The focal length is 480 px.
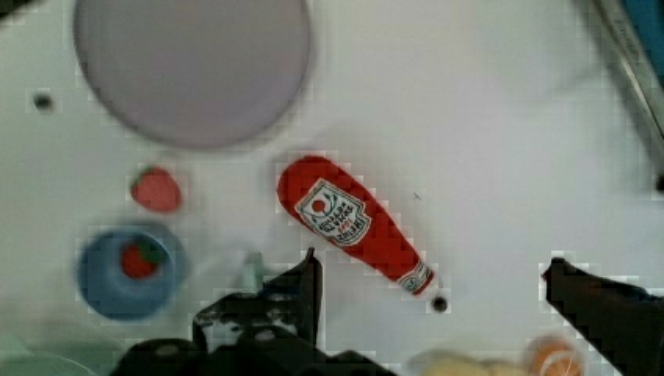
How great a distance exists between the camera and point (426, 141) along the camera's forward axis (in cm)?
54.3

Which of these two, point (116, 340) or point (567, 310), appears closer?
point (567, 310)

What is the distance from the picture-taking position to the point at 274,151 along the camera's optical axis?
1.778ft

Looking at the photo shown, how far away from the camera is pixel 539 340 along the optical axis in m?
0.52

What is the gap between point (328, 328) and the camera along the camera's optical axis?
522 millimetres

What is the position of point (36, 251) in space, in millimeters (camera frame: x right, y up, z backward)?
(-329, -75, -526)

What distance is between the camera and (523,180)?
54.0cm

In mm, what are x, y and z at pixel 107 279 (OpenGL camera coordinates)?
(-250, -104, -523)

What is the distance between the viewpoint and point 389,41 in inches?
21.53

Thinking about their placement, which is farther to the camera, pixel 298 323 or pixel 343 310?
pixel 343 310

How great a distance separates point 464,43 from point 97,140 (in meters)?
0.41

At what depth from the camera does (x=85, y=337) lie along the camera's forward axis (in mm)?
521

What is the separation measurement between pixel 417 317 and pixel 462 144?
19.7 cm

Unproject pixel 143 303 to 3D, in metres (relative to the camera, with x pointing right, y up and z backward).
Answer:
(-0.212, -0.130, -0.524)

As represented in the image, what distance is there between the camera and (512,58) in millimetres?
556

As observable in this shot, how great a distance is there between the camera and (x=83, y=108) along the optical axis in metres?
0.50

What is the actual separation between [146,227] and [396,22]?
360 mm

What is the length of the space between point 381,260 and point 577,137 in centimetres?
26.1

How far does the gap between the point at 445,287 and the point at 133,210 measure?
0.35m

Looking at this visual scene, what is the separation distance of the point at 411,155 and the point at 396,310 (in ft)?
0.56
